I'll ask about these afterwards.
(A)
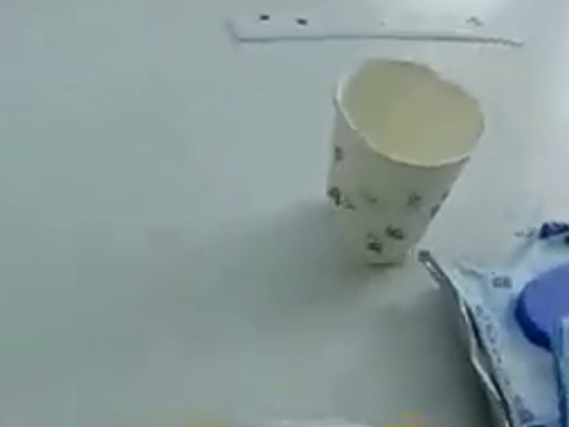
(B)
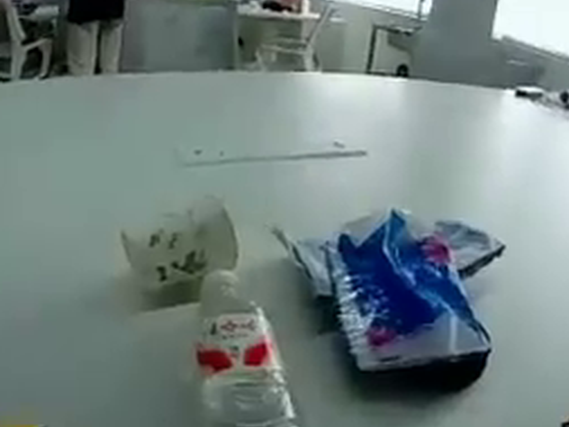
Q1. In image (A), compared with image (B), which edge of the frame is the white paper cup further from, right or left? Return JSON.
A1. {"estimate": "left"}

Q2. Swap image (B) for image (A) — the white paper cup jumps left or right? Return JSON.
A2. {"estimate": "right"}

